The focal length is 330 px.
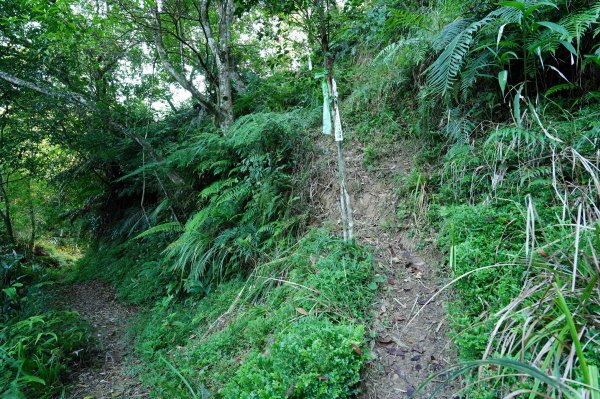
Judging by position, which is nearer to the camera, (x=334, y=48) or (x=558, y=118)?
(x=558, y=118)

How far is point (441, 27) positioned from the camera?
13.0 ft

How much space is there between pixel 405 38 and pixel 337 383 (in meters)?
4.89

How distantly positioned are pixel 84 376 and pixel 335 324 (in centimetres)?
309

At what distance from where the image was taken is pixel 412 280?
2.97 metres

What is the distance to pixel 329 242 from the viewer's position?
11.7 ft

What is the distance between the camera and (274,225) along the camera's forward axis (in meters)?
4.42

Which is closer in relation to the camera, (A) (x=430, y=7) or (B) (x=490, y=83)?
(B) (x=490, y=83)

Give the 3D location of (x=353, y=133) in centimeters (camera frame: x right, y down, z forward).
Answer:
(80, -99, 492)

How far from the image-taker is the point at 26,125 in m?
7.02

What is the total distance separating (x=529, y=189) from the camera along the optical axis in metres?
2.68

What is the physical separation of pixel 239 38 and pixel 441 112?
730 cm

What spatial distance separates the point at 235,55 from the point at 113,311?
680 centimetres

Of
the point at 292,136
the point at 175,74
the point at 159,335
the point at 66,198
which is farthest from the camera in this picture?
the point at 66,198

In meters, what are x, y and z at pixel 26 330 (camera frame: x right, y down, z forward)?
(-3.33, 1.59, 3.99)

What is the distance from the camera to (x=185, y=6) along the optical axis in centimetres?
639

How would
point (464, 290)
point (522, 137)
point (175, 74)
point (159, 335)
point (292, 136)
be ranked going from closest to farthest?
point (464, 290)
point (522, 137)
point (159, 335)
point (292, 136)
point (175, 74)

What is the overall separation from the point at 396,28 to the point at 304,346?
490 cm

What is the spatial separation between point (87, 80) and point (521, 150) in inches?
338

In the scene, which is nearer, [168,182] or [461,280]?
[461,280]

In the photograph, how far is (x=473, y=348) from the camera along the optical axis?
76.6 inches

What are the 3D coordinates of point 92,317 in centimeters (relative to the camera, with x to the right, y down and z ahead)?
(-345, 196, 545)

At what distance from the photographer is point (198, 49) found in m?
9.25
